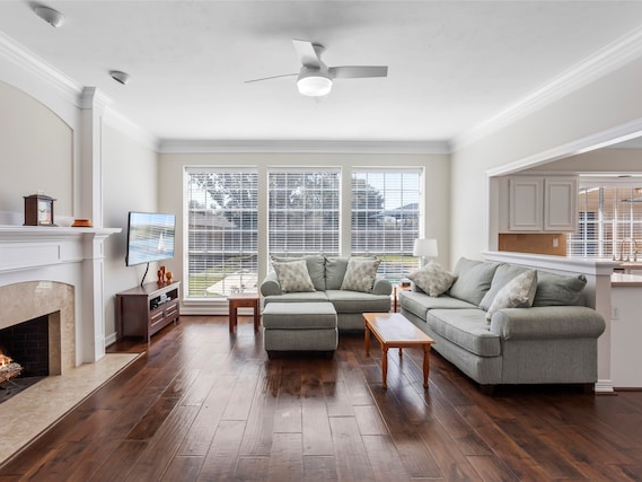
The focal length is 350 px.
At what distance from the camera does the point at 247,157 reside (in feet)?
18.6

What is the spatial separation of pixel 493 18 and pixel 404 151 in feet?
11.1

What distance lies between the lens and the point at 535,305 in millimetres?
3273

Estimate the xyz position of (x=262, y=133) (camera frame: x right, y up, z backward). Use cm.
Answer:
(-88, 159, -518)

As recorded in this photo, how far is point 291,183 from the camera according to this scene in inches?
230

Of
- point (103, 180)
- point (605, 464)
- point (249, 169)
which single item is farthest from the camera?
point (249, 169)

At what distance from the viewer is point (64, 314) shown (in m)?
3.29

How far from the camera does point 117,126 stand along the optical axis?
4.25m

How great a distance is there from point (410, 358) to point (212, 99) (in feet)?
11.6

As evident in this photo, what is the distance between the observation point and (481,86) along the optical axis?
3.55 m

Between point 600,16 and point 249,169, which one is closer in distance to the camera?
point 600,16

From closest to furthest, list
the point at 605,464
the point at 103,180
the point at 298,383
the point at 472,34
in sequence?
the point at 605,464 → the point at 472,34 → the point at 298,383 → the point at 103,180

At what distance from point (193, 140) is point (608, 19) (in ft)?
16.6

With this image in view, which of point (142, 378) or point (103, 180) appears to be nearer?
point (142, 378)

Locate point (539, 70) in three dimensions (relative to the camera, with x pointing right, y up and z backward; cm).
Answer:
(194, 151, -319)

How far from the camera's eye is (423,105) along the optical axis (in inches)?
161

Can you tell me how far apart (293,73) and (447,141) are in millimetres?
3567

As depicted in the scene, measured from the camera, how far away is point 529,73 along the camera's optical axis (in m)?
3.26

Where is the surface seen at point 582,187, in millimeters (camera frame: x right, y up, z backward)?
(4142, 840, -5710)

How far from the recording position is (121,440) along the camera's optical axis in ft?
7.28

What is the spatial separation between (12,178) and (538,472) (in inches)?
162

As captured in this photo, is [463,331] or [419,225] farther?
[419,225]

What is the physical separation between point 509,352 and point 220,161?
4.74 m
